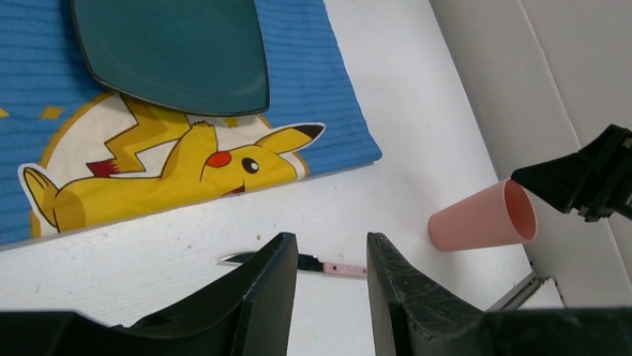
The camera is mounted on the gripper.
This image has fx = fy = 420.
If the hand keeps moving straight where it points, how far until the fingertips are level with the knife, in inches? Answer in JSON.
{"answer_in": 5.4}

Still short of the teal square plate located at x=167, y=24 after the jaws advance 5 inches straight ahead? Answer in JSON.
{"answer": true}

Robot, how far forward along the gripper's pointing direction is the blue cloth placemat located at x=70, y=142 from your fingertips, in inches? Answer in JSON.
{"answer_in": 5.9}

Which side of the fingers is the knife on, and how far over, in inches? Answer in JSON. Use signs: + is right.
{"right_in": -1.3}

If I wanted my jaws lined up with the teal square plate, how far would I slide sideways, in inches? Answer in JSON. Positive means right.
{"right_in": -6.4}

